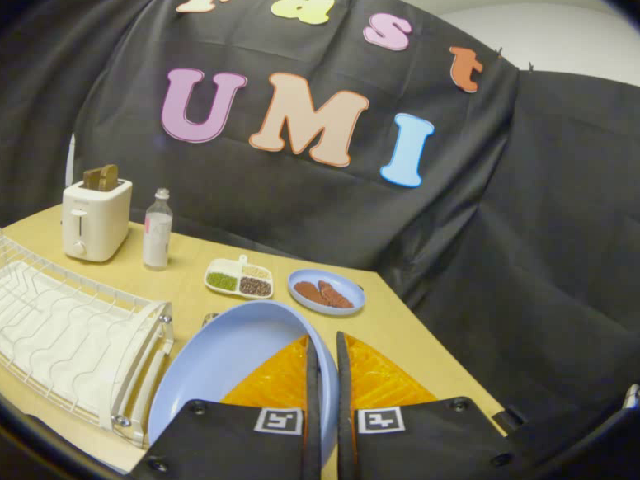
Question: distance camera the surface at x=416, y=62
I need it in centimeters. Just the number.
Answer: 85.2

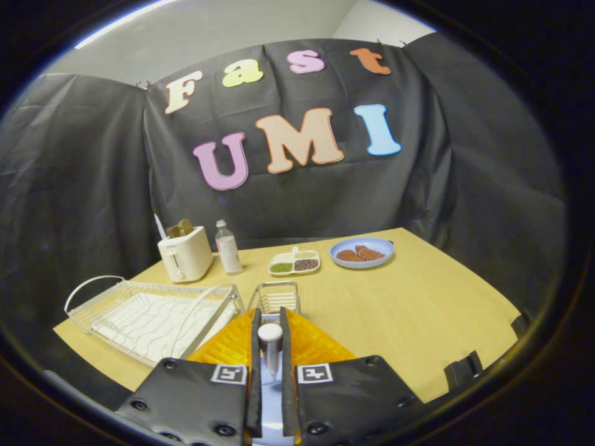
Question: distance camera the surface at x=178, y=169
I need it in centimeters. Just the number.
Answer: 99.8

